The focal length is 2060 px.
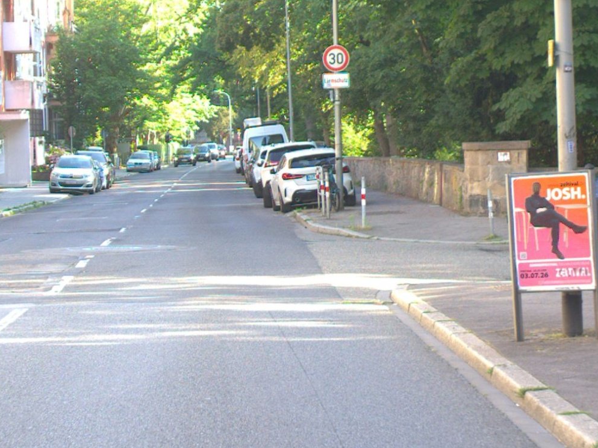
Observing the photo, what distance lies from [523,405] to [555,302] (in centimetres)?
666

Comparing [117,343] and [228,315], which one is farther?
[228,315]

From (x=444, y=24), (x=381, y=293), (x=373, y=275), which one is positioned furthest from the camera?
(x=444, y=24)

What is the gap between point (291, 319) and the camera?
1918cm

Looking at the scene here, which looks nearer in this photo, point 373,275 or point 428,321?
point 428,321

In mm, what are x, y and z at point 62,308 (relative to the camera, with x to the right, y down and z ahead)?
(-2288, 811, 19977)

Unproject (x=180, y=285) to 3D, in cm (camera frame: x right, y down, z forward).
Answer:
(-139, 72, 2429)

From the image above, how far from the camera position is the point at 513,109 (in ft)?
161

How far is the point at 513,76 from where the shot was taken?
4974 cm

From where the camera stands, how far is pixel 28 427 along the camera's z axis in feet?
37.7

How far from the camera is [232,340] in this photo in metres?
16.6

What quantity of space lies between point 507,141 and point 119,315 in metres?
30.4

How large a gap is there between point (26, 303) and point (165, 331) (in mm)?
3842

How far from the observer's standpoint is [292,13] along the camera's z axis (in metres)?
78.7

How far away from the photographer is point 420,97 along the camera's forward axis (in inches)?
2551

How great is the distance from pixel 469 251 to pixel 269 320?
43.8ft

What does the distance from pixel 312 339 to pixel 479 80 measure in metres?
28.2

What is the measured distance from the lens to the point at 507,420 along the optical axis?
12.1m

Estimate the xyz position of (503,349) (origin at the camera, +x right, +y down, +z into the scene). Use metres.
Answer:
(1.52, 0.92, 15.41)

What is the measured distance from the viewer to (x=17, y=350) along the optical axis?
51.3 feet

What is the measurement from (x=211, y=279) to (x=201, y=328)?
7.24 meters

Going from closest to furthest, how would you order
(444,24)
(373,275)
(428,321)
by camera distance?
(428,321), (373,275), (444,24)
